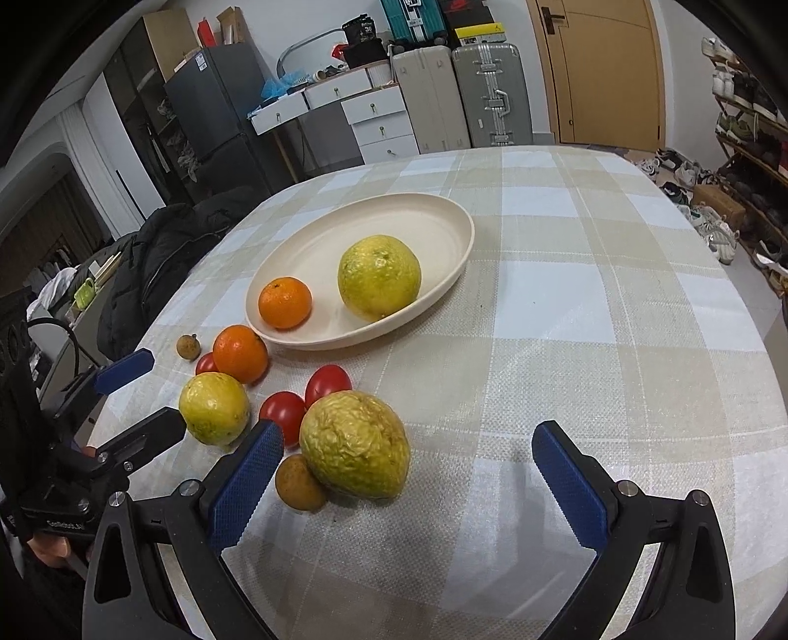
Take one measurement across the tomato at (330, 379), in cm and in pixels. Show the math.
Physical size: about 2.5 cm
Edges: (305, 391), (346, 373)
Size in the image = sqrt((346 - 305)^2 + (391 - 373)^2) = 45 px
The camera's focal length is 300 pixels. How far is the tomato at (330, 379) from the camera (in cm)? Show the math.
Depth = focal length * physical size / size in the image = 300 * 2.5 / 45 = 16.7 cm
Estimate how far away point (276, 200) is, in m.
0.509
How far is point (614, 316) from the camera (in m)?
0.162
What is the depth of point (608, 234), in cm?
21.5
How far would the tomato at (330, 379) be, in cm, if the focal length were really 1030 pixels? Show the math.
Depth = focal length * physical size / size in the image = 1030 * 2.5 / 45 = 57.2 cm
